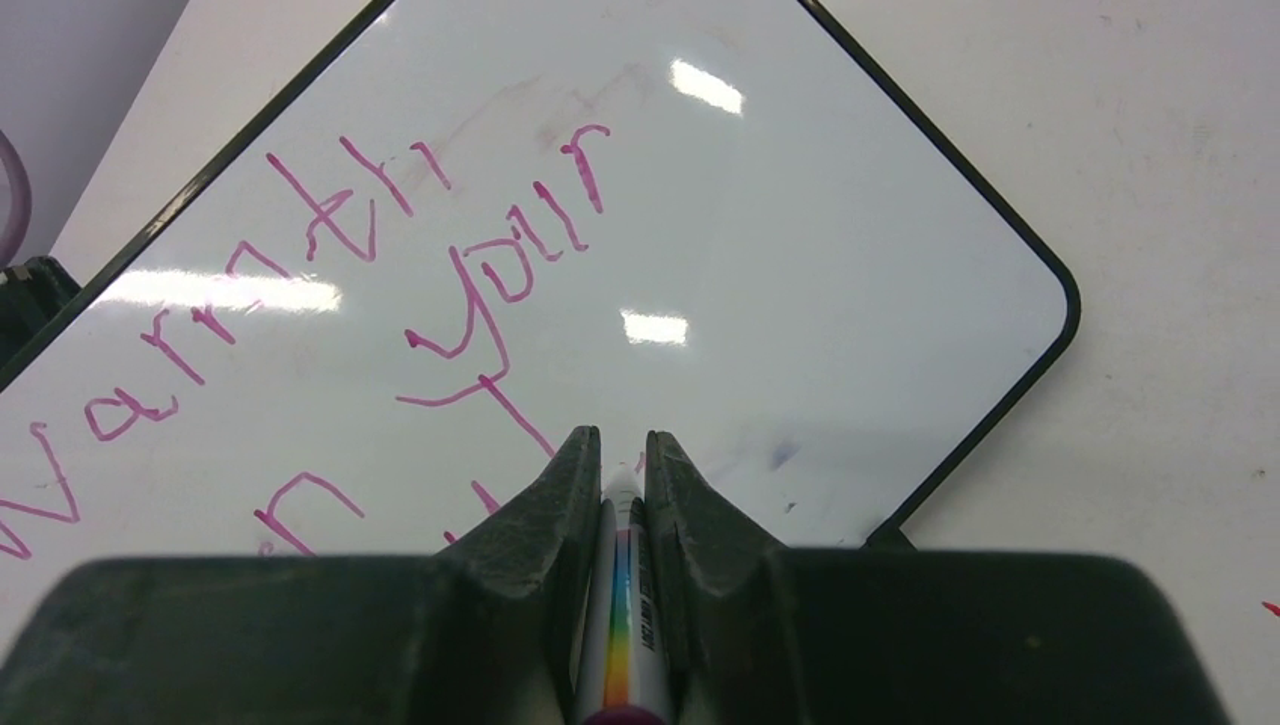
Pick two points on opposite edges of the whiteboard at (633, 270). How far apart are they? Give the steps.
Physical span ≈ 39.4 cm
Edges: (44, 335), (1028, 228)
Apparent span = √((1028 - 44)² + (335 - 228)²) = 990 px
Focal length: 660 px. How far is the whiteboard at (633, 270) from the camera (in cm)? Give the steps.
Depth = focal length · physical span / apparent span = 660 · 39.4 / 990 = 26.3 cm
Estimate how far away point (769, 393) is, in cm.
26.6
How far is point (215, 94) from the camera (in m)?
0.614
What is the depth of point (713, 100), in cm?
26.1
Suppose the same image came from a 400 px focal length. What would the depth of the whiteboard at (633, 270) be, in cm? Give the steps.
Depth = focal length · physical span / apparent span = 400 · 39.4 / 990 = 15.9 cm
